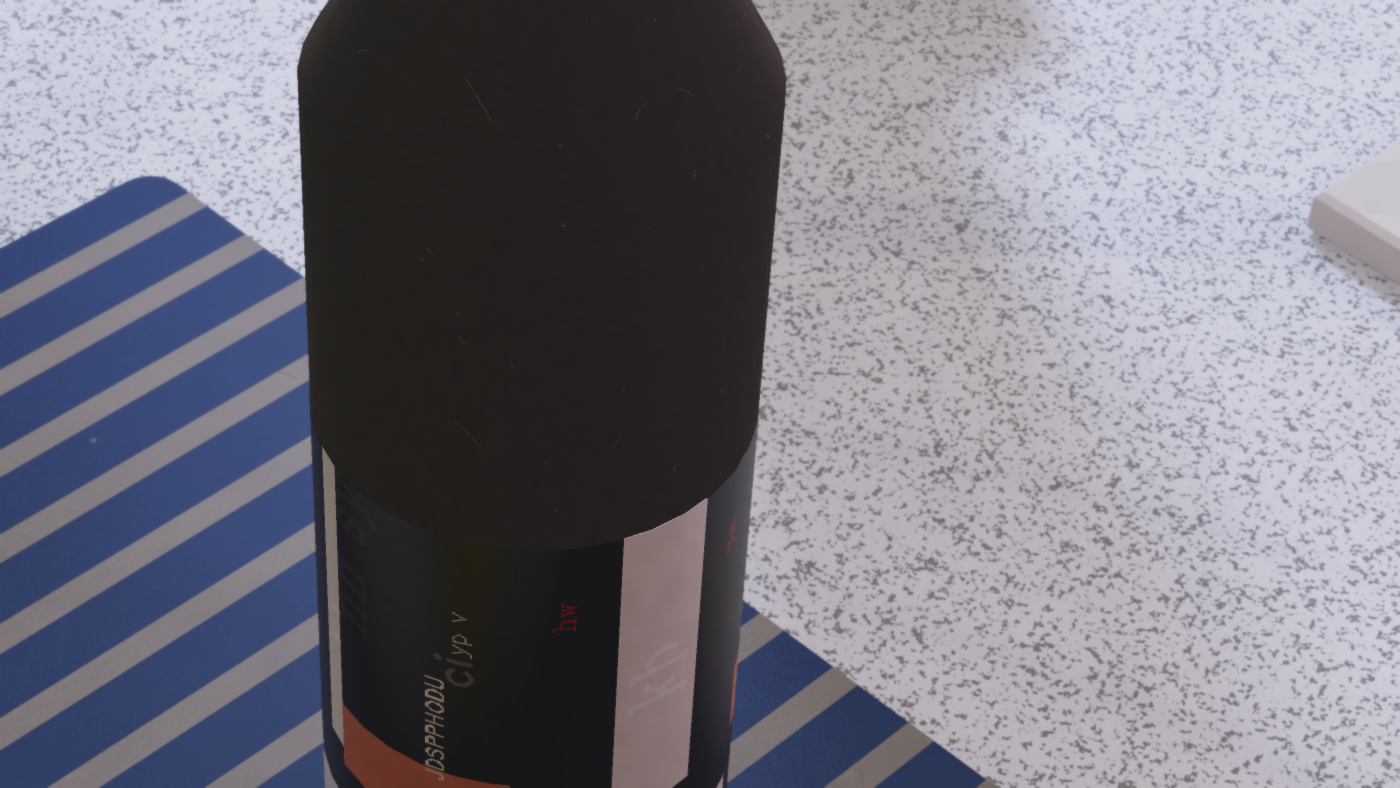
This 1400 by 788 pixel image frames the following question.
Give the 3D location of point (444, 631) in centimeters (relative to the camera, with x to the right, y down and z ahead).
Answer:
(-4.9, 4.6, 62.8)

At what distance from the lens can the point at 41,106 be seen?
0.95 meters

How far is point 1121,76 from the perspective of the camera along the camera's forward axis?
3.241 feet

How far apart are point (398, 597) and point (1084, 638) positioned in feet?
0.80

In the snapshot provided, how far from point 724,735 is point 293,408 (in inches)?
8.53

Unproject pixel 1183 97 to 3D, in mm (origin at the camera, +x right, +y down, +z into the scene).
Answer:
(145, -89, 982)

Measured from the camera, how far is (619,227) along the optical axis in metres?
0.56

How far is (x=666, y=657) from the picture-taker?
2.109ft

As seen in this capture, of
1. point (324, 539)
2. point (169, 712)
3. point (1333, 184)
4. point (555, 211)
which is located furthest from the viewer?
point (1333, 184)

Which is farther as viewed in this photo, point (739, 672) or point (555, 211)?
point (739, 672)

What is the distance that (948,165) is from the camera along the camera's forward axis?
0.95 meters

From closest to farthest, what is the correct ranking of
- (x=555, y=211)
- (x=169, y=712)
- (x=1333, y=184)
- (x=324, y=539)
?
(x=555, y=211) < (x=324, y=539) < (x=169, y=712) < (x=1333, y=184)

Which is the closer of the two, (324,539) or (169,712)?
(324,539)

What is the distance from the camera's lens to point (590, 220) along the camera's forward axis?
55.7 centimetres

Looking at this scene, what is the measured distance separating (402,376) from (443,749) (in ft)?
0.32

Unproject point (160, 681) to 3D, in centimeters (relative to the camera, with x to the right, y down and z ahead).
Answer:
(-13.0, 6.9, 78.8)

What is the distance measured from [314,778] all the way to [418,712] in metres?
0.13

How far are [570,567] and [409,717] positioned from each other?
0.06 metres

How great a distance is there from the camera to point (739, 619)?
67.3 cm

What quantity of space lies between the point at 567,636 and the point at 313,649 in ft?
0.61

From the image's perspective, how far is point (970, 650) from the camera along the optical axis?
80.9cm

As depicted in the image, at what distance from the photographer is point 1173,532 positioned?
0.84 meters

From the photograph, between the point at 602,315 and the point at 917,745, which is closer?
the point at 602,315
